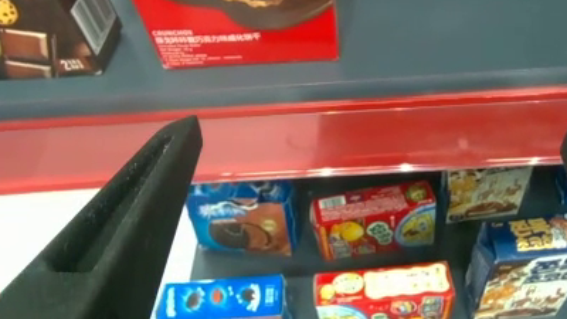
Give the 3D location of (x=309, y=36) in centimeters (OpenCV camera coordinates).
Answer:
(1.4, -6.1, 22.9)

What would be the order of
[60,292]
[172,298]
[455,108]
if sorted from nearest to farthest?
[60,292]
[455,108]
[172,298]

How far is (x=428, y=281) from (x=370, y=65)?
1.029 feet

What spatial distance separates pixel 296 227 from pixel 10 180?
1.268ft

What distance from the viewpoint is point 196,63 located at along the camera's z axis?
24.5 centimetres

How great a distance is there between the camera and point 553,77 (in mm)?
210

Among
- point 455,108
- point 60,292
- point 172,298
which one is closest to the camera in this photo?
point 60,292

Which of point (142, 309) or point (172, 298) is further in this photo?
point (172, 298)

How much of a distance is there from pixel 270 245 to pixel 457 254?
23.7 cm

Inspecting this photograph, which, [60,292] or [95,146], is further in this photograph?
[95,146]

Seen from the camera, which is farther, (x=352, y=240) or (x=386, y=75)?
(x=352, y=240)

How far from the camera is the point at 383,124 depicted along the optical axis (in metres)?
0.22

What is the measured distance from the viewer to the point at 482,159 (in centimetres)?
22.2

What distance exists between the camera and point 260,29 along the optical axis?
22.7cm

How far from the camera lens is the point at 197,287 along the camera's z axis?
0.51 m

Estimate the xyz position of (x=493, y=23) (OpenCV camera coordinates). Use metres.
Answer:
(0.115, -0.075, 0.240)

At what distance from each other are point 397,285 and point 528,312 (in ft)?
0.51

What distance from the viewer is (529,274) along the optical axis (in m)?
0.42

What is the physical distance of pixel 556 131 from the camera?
212 mm

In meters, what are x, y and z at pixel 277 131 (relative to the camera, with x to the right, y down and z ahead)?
(-0.002, -0.014, 0.228)

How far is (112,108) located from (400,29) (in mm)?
155

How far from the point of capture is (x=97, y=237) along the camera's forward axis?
9.2 cm

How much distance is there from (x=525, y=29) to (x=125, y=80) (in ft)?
0.70
